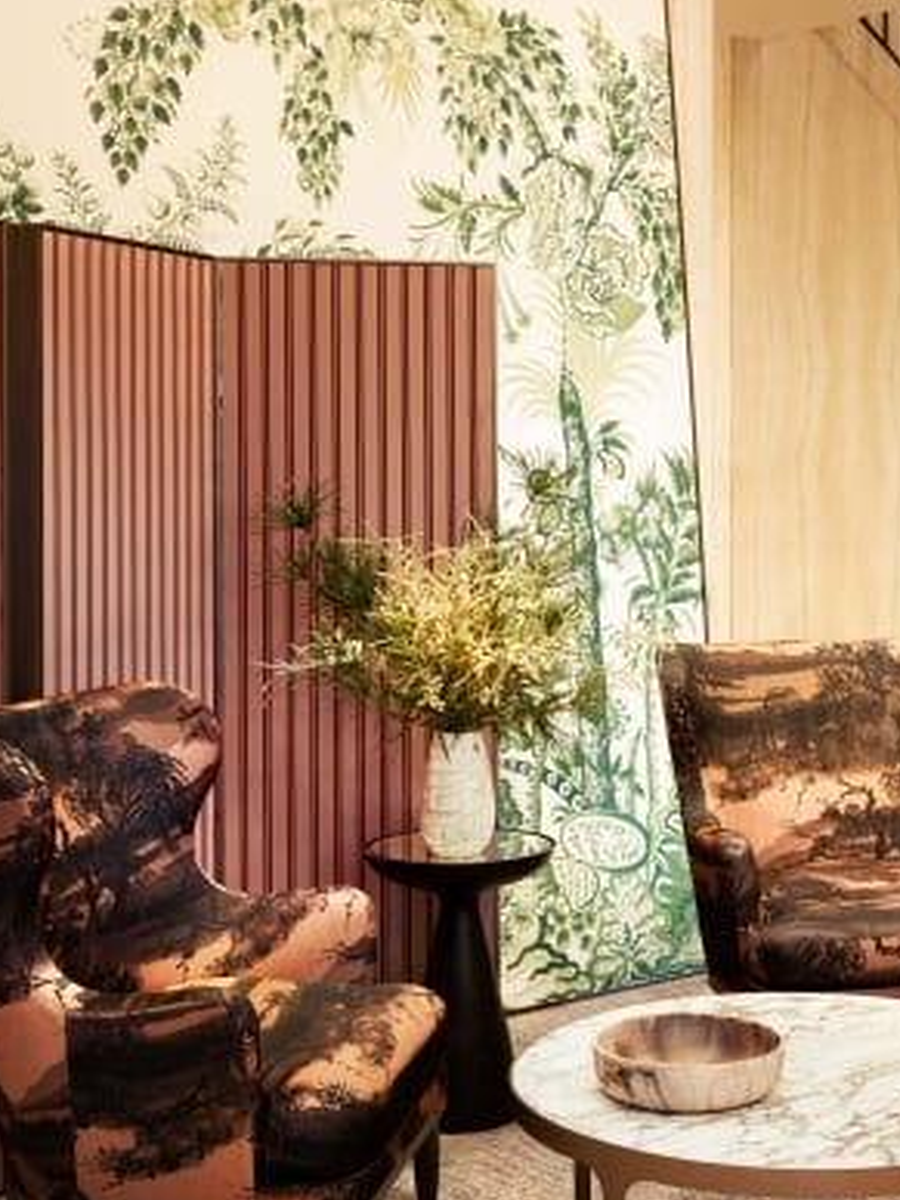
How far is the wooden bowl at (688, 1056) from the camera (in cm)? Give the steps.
Edge pixels: (593, 1059), (784, 1059)
True span ≈ 29.7 cm
Span in pixels = 784 - 593 = 191 px
Focal length ≈ 1970 px
Distance = focal length × true span / span in pixels = 1970 × 29.7 / 191 = 306.3 cm
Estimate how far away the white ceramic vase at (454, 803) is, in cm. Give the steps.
Edge pixels: (460, 732), (459, 859)
True span ≈ 26.6 cm
Span in pixels = √((460 - 459)² + (859 - 732)²) = 127 px
Distance = focal length × true span / span in pixels = 1970 × 26.6 / 127 = 412.6 cm
